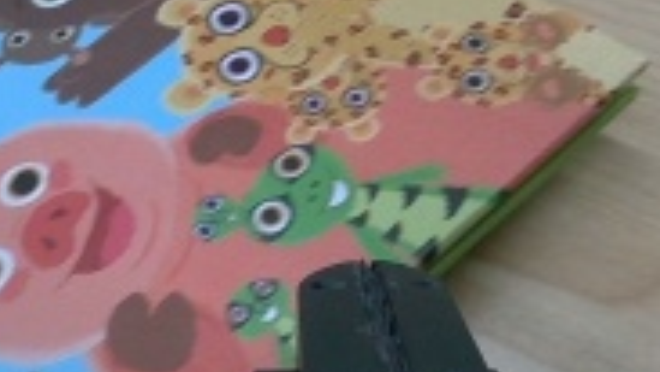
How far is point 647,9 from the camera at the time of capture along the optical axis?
17.2 centimetres

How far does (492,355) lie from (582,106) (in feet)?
0.144

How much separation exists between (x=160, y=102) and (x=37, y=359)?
0.053m

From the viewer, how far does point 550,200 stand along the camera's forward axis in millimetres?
148

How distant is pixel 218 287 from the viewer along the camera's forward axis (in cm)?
12.1

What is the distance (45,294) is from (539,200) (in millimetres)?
89

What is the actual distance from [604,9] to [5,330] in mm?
136

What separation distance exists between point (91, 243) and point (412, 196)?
0.054 metres

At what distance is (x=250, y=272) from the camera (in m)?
0.122

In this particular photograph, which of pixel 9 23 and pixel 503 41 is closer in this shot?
pixel 503 41

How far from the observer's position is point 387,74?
14.3 cm

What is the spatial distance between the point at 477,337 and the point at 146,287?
0.056 meters

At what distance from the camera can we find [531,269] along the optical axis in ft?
0.458

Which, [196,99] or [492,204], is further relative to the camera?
[196,99]

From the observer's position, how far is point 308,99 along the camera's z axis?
5.61 inches

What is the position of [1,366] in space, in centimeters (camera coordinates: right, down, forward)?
(-5.1, 2.8, 11.8)

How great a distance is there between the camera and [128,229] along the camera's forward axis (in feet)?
0.428

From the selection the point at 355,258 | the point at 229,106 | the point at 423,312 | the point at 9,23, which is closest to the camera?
the point at 423,312

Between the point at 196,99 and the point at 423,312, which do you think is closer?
the point at 423,312

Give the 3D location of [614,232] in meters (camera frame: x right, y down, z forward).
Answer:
(0.051, 0.009, 0.142)

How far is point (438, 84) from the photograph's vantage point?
140 mm

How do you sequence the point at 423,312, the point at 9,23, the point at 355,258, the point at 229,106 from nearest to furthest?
the point at 423,312, the point at 355,258, the point at 229,106, the point at 9,23

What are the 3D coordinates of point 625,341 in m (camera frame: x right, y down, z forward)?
(0.049, 0.026, 0.129)
